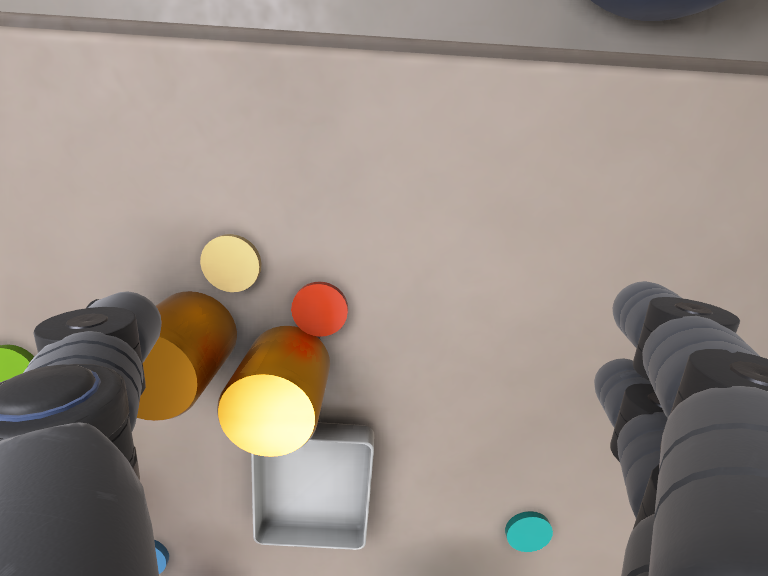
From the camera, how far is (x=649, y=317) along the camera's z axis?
12.2cm

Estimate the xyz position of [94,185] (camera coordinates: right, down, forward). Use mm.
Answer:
(-248, -88, 362)

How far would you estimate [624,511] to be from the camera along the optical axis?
480 mm

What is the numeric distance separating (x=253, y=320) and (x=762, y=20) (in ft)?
4.245

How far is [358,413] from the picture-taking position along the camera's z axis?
436 mm

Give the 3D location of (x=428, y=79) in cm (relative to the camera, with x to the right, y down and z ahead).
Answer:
(3.6, -16.7, 33.8)

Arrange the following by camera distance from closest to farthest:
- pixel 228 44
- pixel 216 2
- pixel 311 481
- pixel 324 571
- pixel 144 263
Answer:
pixel 228 44 < pixel 144 263 < pixel 311 481 < pixel 324 571 < pixel 216 2

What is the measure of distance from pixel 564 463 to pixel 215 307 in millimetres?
396

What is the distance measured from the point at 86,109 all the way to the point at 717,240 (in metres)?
0.553

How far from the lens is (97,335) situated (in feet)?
0.369

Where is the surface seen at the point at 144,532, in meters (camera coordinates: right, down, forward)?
(-0.037, 0.038, 0.066)

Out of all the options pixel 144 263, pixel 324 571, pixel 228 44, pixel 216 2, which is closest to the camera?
pixel 228 44

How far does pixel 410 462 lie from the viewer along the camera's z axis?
17.97 inches

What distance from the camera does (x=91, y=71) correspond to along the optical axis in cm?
33.5

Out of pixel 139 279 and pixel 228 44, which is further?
pixel 139 279

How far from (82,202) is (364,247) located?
247 mm

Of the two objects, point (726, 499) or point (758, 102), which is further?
point (758, 102)

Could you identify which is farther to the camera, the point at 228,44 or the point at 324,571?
the point at 324,571

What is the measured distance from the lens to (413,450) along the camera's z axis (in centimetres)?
45.1

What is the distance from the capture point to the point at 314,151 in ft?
1.164

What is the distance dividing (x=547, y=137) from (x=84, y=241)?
413 mm

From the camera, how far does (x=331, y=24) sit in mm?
954

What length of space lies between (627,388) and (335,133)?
0.961ft
